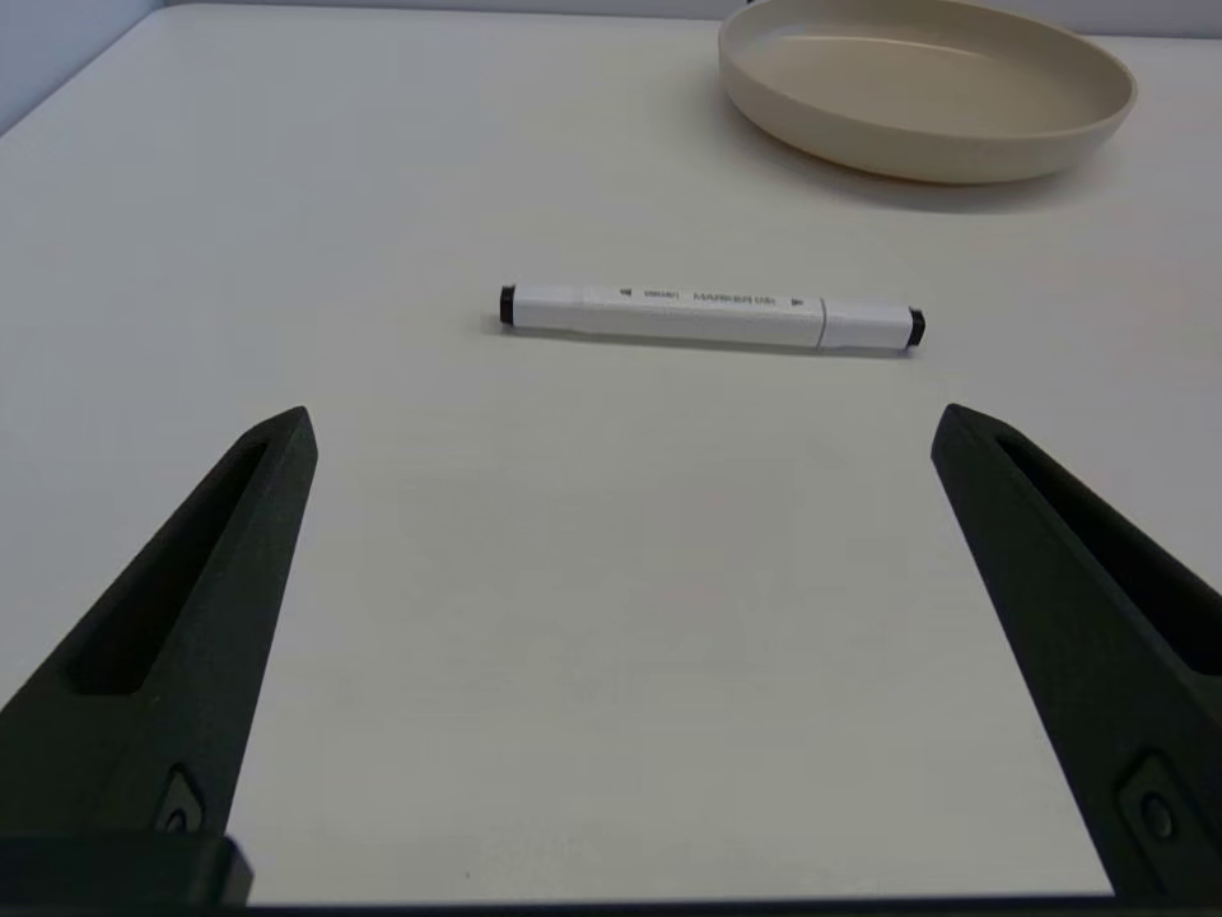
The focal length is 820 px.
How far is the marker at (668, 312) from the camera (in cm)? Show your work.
True size: about 15.1 cm
Endpoints: (500, 301), (923, 331)
Size in pixels = sqrt((923 - 500)^2 + (331 - 301)^2) = 424 px
Depth = focal length * true size / size in pixels = 820 * 15.1 / 424 = 29.2 cm
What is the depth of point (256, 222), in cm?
36.1
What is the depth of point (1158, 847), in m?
0.07
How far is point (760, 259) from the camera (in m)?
0.34
